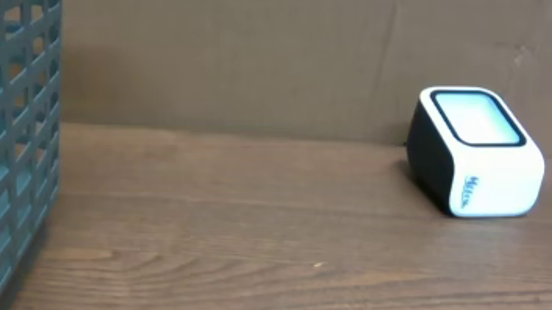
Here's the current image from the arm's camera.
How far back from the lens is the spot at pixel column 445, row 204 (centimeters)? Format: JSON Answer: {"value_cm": 50.3}
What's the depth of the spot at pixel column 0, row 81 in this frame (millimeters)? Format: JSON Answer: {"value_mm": 237}
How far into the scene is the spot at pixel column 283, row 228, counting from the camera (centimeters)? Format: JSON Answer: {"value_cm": 44.8}
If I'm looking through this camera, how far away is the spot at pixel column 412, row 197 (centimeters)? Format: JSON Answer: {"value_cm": 53.0}
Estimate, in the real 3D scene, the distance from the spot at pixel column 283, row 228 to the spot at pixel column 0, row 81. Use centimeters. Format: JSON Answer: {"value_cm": 27.4}
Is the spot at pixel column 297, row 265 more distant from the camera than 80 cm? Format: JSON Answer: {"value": false}
